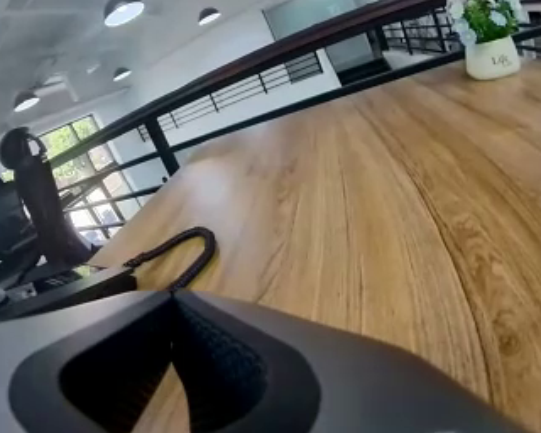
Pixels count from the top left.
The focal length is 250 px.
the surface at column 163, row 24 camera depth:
4.56 metres.
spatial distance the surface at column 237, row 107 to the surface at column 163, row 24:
2.76 metres.
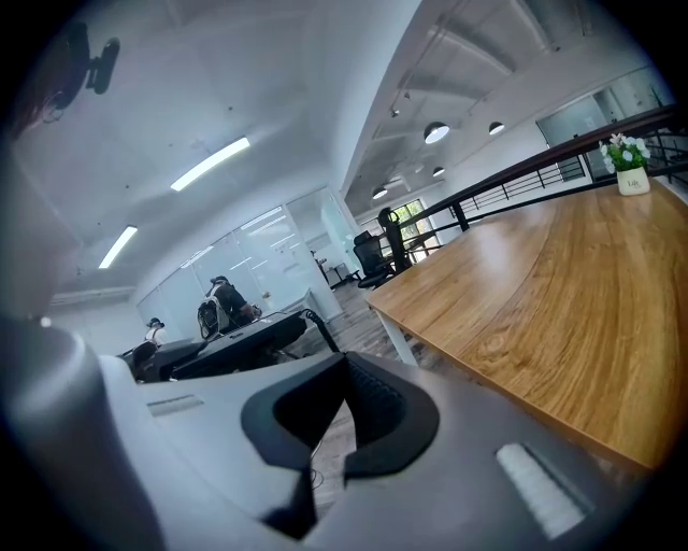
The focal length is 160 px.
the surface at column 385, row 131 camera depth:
3.37 metres.
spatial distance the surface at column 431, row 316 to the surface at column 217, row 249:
3.55 metres.
